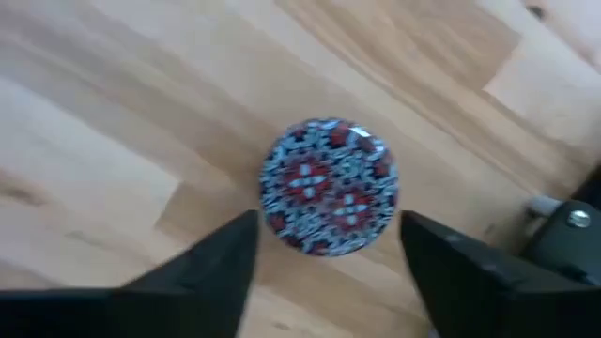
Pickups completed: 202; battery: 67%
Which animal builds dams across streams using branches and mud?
The beaver

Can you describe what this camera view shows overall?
The view looks down at a light wooden surface with a round, patterned item in blue, red and white resting on it. Dark, blurry gripper fingers reach in from the bottom edge, and a dark object with a metal screw or bolt shows at the right.

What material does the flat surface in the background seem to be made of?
Wood

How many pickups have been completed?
202 pickups

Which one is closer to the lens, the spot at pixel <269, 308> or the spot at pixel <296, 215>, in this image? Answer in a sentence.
The spot at pixel <296, 215> is nearer the lens.

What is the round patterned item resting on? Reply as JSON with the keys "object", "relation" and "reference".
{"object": "round patterned item", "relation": "on", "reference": "wooden surface"}

